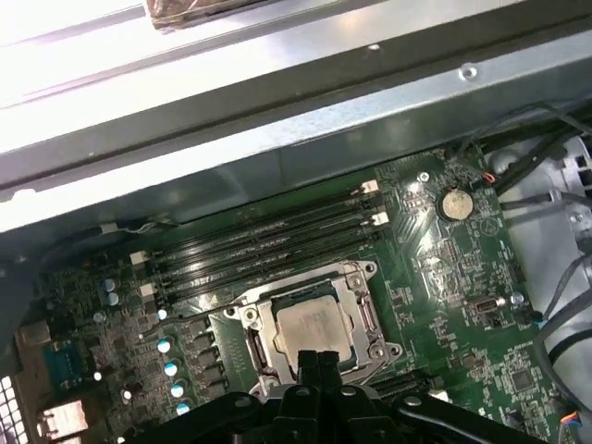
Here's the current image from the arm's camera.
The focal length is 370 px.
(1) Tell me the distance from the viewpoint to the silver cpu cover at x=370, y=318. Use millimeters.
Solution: 231 mm
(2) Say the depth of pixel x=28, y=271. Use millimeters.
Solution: 192 mm
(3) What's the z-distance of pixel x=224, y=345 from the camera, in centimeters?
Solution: 23.6 cm
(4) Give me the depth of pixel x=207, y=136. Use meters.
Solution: 0.091 m
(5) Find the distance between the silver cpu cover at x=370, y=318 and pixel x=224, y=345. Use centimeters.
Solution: 9.5 cm
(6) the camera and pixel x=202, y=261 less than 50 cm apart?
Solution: yes
